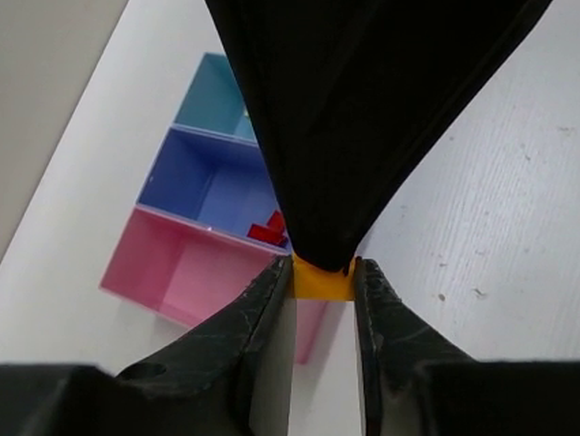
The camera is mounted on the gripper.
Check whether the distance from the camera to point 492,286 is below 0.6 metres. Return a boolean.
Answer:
True
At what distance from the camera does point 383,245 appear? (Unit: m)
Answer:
0.421 metres.
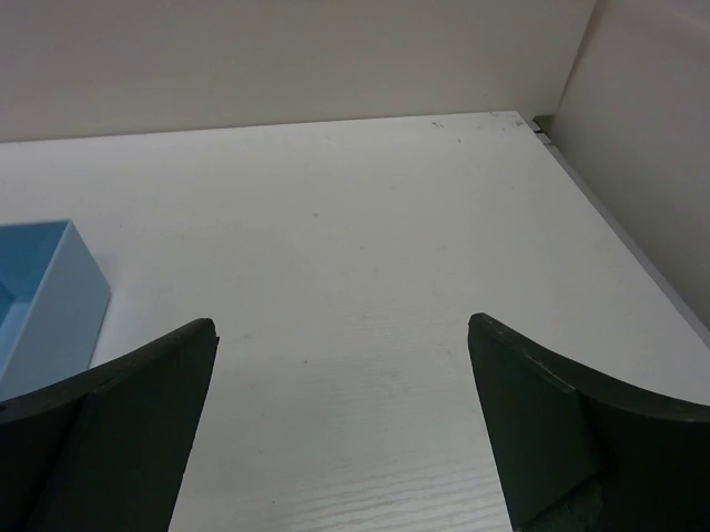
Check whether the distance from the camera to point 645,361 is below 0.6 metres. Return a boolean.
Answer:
True
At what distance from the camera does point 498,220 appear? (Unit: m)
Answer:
0.401 metres.
